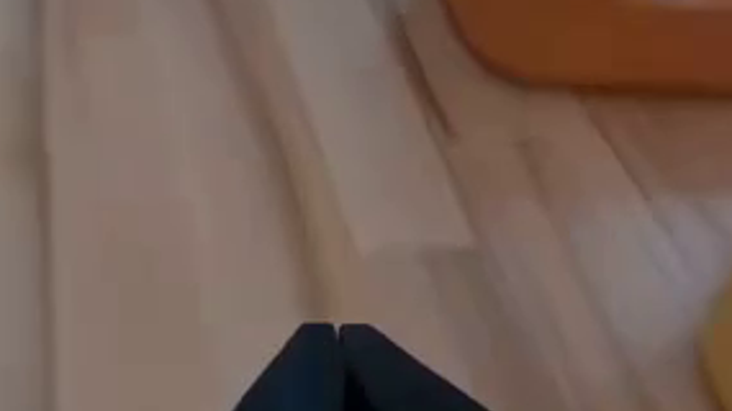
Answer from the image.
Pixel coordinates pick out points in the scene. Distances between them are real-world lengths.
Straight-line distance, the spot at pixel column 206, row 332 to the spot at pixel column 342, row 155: 90 mm.
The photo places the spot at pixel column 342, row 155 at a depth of 292 mm.
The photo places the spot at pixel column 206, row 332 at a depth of 229 mm.
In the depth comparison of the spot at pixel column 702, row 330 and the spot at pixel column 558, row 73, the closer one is the spot at pixel column 702, row 330.
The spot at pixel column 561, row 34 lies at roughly 320 mm from the camera.
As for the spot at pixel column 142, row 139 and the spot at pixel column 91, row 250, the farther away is the spot at pixel column 142, row 139.
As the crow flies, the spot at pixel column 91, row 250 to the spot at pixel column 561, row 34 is 188 mm.
